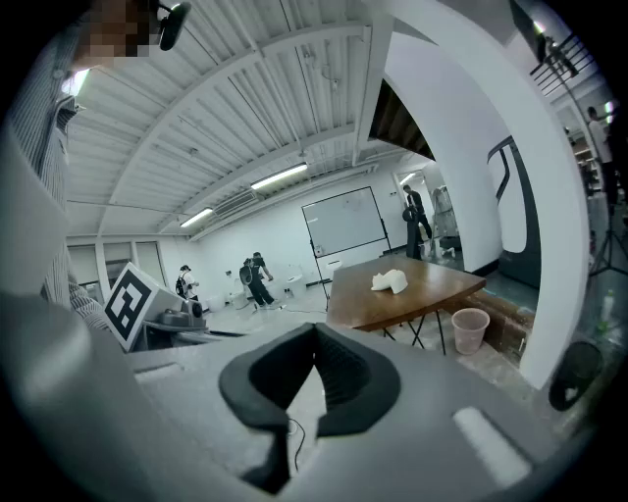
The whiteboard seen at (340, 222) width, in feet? approx. 3.9 feet
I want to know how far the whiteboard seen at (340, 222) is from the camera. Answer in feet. approx. 7.7 feet
